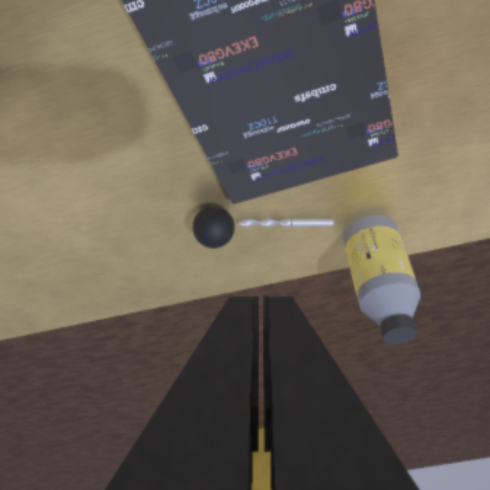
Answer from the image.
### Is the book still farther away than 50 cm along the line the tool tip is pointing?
No

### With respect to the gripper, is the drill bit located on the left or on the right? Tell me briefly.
Going by the photo, right.

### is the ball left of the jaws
Yes

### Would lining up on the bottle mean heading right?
Yes

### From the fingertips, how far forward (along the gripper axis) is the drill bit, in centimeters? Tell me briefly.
Approximately 31.5 cm.

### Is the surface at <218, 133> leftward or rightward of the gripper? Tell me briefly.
From what I can see, left.

